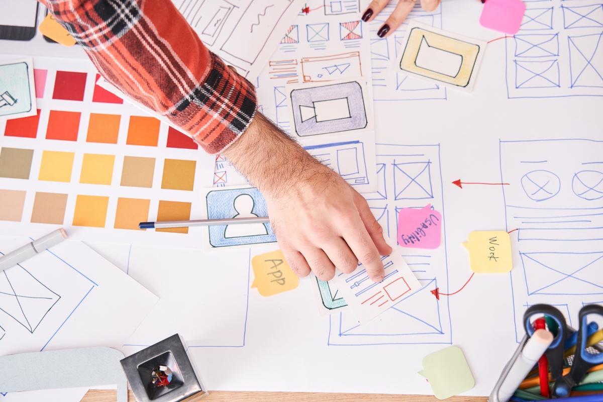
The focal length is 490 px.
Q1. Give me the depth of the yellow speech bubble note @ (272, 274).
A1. approximately 56.7 cm

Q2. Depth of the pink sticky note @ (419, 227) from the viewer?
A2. approximately 57.1 cm

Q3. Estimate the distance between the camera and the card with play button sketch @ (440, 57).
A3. approximately 62.0 cm

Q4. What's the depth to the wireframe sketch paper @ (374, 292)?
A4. approximately 55.6 cm

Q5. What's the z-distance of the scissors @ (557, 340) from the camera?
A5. approximately 42.4 cm

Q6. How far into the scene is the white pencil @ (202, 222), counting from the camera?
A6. approximately 57.3 cm

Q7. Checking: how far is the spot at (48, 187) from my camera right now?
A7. approximately 60.6 cm

